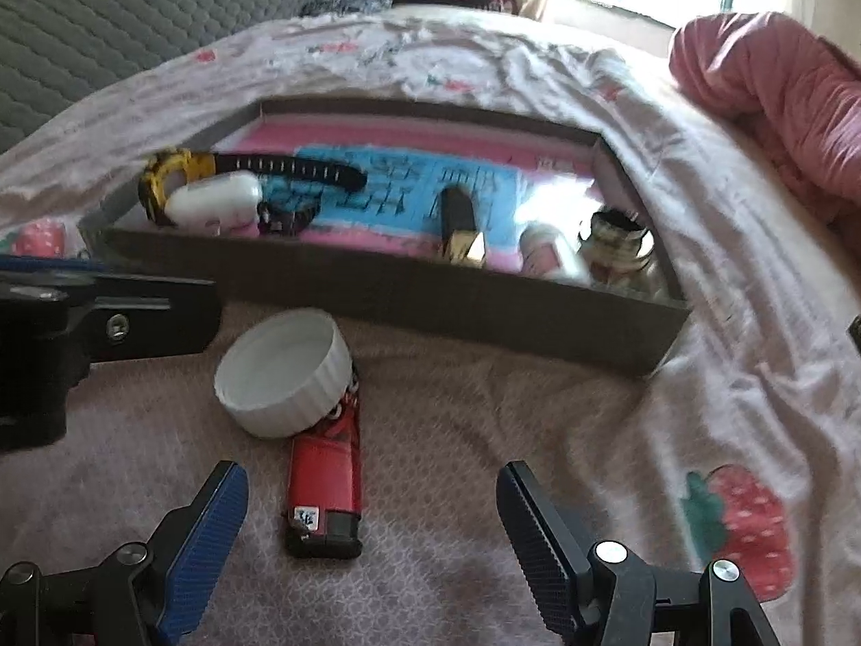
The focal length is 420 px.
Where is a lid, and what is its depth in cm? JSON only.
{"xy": [284, 374], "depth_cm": 14.7}
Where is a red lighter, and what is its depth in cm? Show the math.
Location: (325, 483)
Edges: (289, 465), (360, 467)
Span in the image = sqrt((360 - 289)**2 + (467 - 465)**2) = 71 px
True span ~ 2.3 cm
Depth = focal length * true span / span in the image = 420 * 2.3 / 71 = 13.6 cm
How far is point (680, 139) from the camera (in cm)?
32.2
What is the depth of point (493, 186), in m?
0.251
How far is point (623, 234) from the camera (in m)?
0.153
